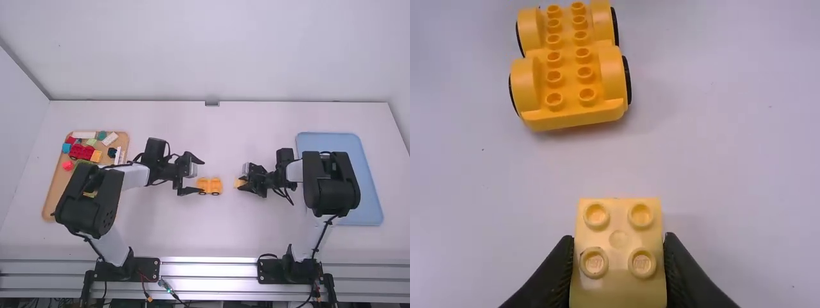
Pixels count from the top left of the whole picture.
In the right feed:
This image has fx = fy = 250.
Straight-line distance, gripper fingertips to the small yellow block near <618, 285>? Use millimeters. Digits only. 15
